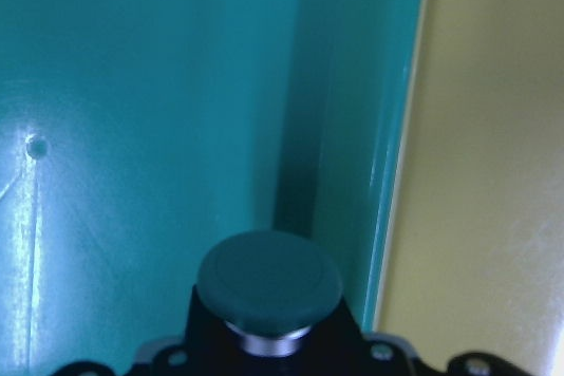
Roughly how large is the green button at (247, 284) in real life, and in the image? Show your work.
True size ≈ 3.9 cm
Edges: (196, 284), (340, 284)
Size in the image = 340 - 196 = 144 px
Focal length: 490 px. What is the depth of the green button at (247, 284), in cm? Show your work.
Distance = focal length · true size / size in the image = 490 · 3.9 / 144 = 13.3 cm
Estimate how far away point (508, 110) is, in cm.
19.1
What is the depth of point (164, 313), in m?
0.197
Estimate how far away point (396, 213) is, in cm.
19.6
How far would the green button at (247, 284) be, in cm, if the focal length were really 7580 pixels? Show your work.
Distance = focal length · true size / size in the image = 7580 · 3.9 / 144 = 205.3 cm
